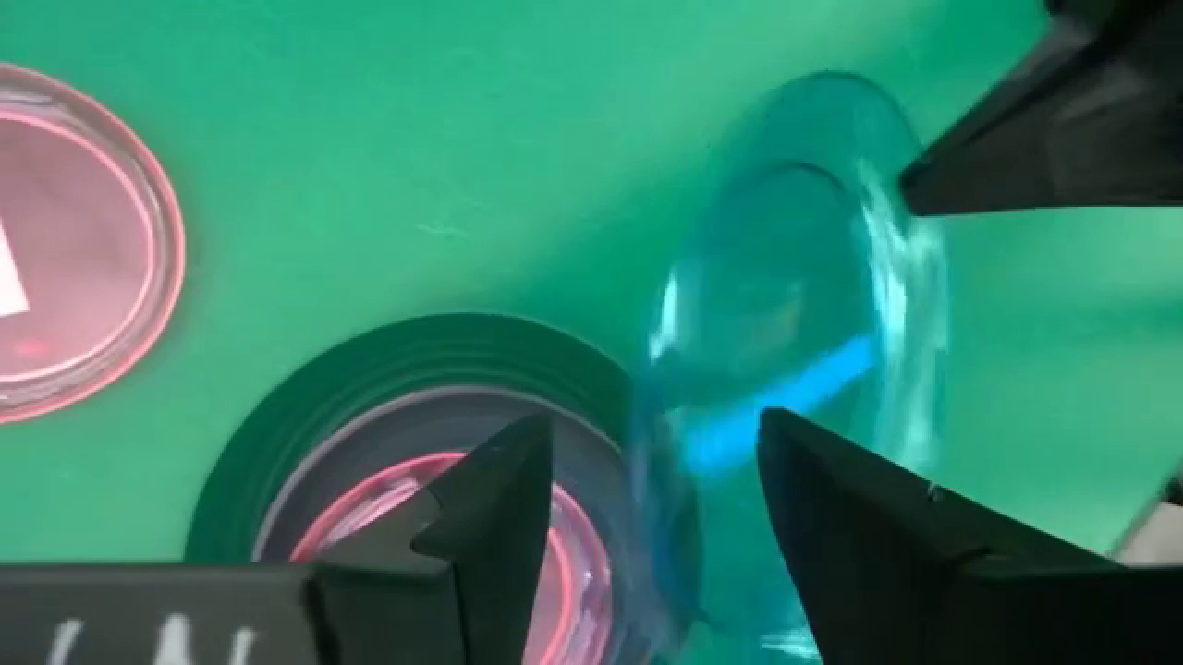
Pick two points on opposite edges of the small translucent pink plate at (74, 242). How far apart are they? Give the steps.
Actual size ≈ 13.4 cm
Opposite edges: (92, 100), (92, 394)
Size in pixels = 394 - 100 = 294 px
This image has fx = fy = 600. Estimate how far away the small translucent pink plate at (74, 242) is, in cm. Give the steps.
Depth = focal length * actual size / size in pixels = 600 * 13.4 / 294 = 27.3 cm
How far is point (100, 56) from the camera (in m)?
0.271
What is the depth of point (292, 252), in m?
0.294
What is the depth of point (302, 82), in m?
0.294
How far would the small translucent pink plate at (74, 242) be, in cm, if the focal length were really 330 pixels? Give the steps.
Depth = focal length * actual size / size in pixels = 330 * 13.4 / 294 = 15.0 cm
